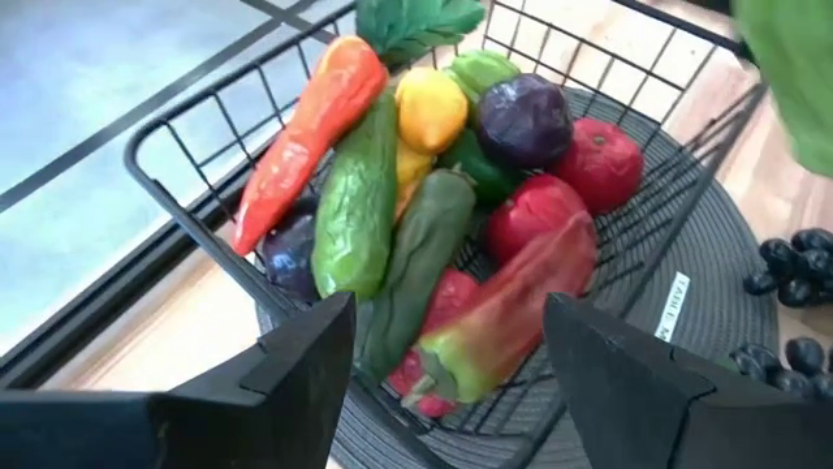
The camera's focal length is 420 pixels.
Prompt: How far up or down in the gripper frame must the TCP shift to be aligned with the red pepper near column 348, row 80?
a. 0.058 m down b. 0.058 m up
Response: b

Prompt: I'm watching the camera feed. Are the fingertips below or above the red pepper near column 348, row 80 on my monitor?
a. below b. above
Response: a

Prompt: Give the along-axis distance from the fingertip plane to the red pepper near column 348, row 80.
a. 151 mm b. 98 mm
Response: a

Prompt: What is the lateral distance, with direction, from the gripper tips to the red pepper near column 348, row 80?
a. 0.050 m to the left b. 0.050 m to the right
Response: a

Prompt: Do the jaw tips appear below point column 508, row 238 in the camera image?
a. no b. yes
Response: b

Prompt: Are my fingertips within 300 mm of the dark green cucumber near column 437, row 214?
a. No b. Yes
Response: b

